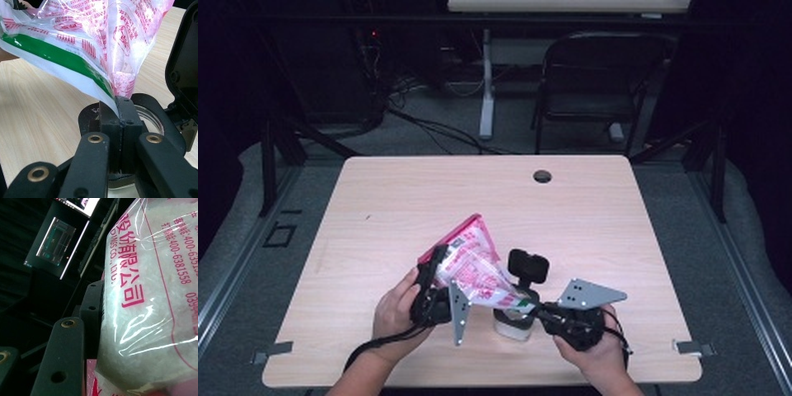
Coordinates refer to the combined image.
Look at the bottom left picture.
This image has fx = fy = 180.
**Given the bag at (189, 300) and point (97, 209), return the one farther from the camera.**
The more distant is point (97, 209).

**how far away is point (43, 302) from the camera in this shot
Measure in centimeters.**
Point (43, 302) sits about 174.1 centimeters away.

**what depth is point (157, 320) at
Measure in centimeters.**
The depth is 7.3 centimeters.

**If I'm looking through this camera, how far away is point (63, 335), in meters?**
0.072 meters or so.

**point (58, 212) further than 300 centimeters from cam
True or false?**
false

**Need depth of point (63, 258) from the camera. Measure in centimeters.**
Its depth is about 154.4 centimeters.

